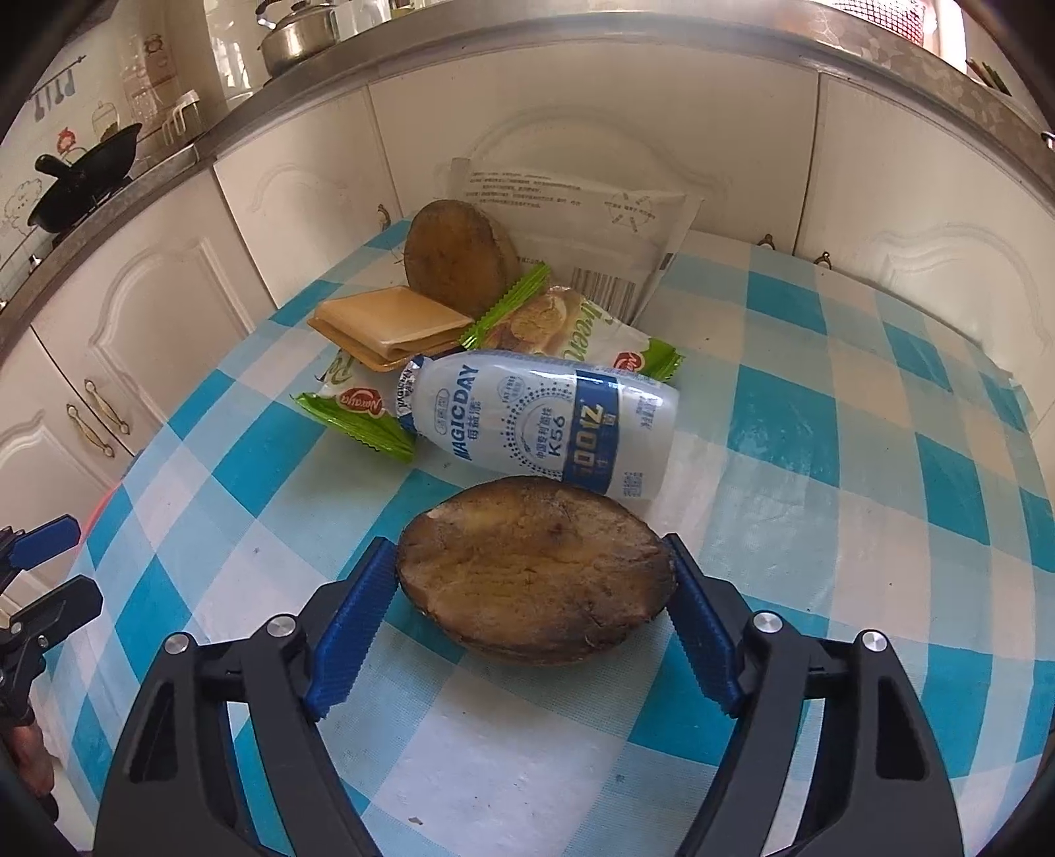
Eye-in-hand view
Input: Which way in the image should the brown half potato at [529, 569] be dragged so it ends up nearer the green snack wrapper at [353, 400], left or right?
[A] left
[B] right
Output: [A] left
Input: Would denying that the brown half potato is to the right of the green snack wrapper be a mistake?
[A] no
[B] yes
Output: [B] yes
